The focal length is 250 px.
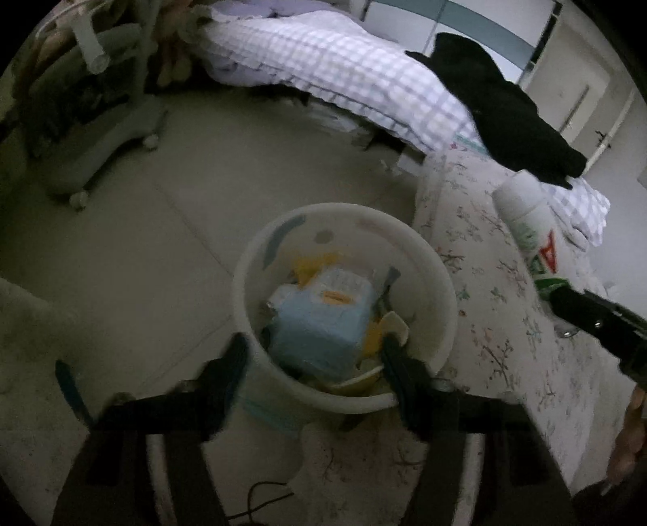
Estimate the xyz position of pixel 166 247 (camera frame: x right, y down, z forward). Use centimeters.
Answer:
(-33.8, -5.5, 48.1)

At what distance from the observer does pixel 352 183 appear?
28.24 inches

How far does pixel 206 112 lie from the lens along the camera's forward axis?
78.7cm

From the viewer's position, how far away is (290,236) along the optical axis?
23.2cm

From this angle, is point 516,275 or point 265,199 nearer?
point 516,275

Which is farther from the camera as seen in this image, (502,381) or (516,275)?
(516,275)

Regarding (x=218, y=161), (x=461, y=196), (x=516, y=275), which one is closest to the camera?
(x=516, y=275)

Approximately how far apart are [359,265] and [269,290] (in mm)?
112

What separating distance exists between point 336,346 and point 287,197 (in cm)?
54.3

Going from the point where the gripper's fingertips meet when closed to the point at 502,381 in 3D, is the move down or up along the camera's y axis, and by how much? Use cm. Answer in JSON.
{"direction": "down", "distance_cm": 6.3}

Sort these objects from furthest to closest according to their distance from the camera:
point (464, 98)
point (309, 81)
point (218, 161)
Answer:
point (218, 161), point (309, 81), point (464, 98)

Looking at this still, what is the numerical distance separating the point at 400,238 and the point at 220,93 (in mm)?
1200

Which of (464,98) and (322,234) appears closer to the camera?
(322,234)

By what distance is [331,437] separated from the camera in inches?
9.61

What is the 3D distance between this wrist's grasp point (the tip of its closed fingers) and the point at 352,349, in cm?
3.3

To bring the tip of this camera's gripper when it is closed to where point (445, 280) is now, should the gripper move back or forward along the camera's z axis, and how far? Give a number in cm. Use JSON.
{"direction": "forward", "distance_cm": 6.9}

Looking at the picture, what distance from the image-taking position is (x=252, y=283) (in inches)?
7.48

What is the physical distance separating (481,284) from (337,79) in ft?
1.94

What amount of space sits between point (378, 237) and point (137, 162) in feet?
2.60

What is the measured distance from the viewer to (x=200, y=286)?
0.46 metres

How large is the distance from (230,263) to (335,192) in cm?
36.2

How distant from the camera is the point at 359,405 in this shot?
0.14 metres

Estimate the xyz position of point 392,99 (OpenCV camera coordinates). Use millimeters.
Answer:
(171, -393, 446)

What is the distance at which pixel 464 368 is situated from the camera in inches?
6.46

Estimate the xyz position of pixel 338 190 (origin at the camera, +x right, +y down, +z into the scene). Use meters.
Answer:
(0.062, -0.235, 0.686)

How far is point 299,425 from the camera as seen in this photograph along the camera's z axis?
0.904ft

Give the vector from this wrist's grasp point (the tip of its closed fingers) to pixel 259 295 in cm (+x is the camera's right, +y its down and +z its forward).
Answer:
(-4.9, -1.5, 7.3)
